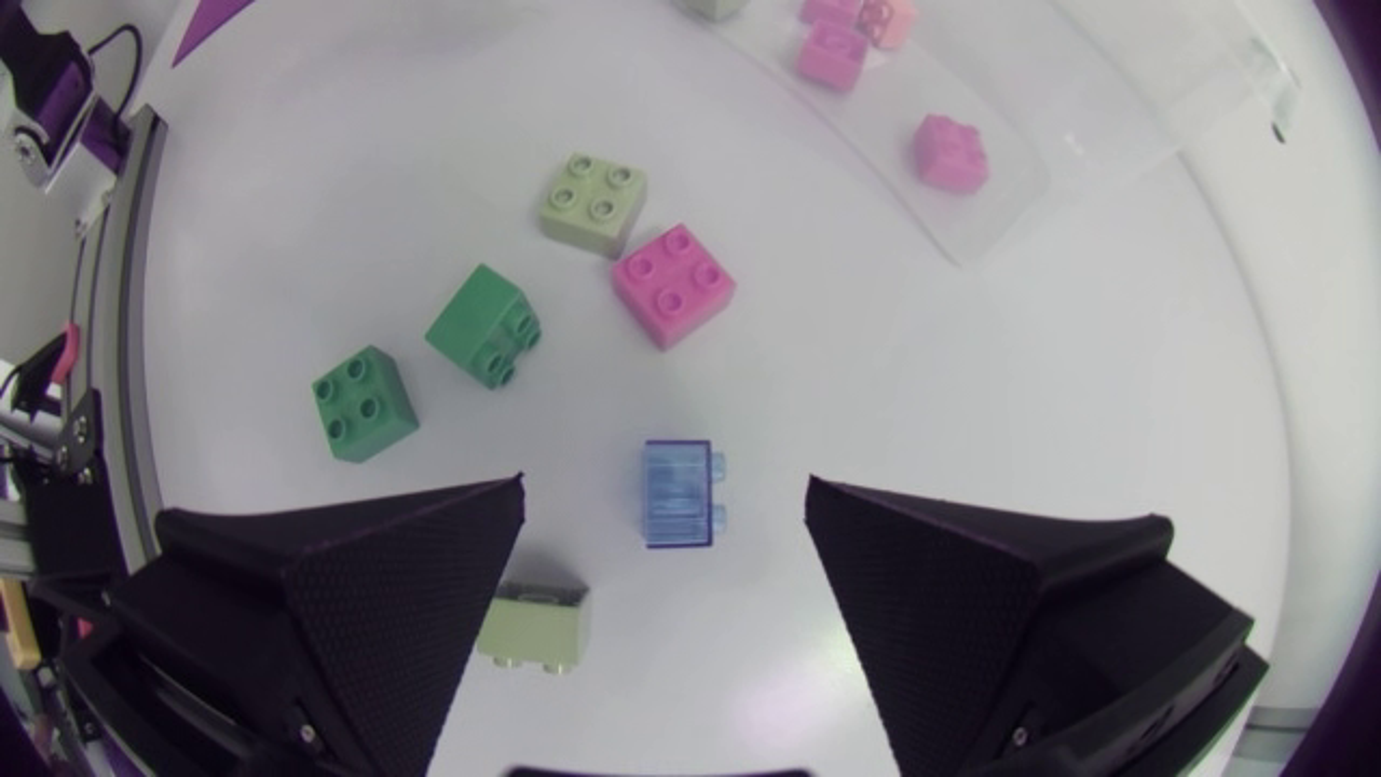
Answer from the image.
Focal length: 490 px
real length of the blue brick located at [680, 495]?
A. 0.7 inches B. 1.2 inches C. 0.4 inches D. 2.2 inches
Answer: B. 1.2 inches
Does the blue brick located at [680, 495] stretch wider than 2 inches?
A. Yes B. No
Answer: B. No
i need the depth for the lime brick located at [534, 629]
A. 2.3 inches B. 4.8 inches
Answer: B. 4.8 inches
